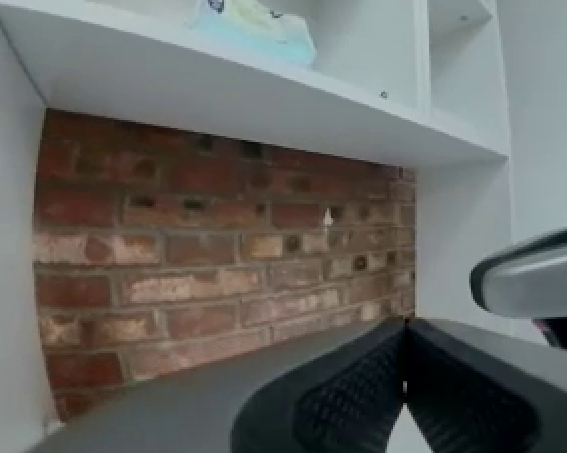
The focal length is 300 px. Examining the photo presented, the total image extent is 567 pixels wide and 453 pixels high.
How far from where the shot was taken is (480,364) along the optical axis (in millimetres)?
65

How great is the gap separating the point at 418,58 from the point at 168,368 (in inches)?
23.44

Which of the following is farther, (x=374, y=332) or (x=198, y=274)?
(x=198, y=274)

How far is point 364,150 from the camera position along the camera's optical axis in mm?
503

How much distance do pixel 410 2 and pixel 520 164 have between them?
25.01 inches

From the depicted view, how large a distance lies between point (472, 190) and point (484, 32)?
361mm

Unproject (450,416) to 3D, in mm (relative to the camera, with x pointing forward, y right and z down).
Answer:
(78, 45, 61)

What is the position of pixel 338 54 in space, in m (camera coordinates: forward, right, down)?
(0.453, 0.076, -0.286)

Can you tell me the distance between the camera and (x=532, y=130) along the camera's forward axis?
0.62 meters

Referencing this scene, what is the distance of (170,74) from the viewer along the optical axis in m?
0.25

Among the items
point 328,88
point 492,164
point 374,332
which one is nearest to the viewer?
point 374,332

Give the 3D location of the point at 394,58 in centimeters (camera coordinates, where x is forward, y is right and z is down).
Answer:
(34.3, 13.6, -22.5)

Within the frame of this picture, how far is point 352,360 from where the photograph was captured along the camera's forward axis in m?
0.08

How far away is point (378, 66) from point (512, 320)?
0.54 metres

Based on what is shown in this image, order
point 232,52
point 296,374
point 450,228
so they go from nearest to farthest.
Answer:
point 296,374 → point 232,52 → point 450,228

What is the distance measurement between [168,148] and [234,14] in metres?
0.27

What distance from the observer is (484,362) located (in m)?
0.07

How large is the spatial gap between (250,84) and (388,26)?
248 mm

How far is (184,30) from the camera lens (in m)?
0.20

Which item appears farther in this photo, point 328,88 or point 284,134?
point 284,134

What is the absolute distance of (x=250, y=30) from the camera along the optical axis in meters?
0.27

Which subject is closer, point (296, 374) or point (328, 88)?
point (296, 374)

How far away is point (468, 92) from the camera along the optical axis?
1.676 ft
